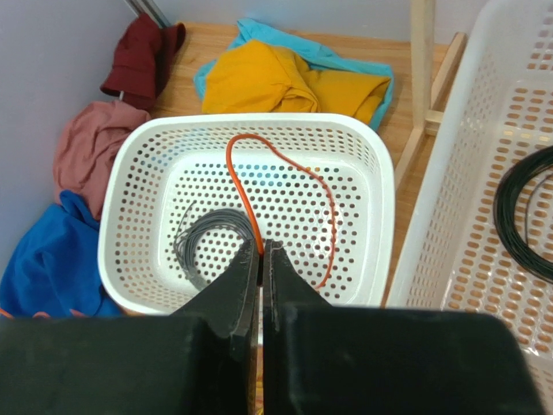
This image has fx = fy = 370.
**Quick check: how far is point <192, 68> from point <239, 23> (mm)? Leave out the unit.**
113

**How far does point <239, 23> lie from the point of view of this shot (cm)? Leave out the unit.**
62.1

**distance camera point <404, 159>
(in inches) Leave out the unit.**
17.6

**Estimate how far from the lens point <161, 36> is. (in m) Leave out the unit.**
0.646

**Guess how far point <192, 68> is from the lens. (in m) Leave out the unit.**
0.660

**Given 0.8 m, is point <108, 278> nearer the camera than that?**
Yes.

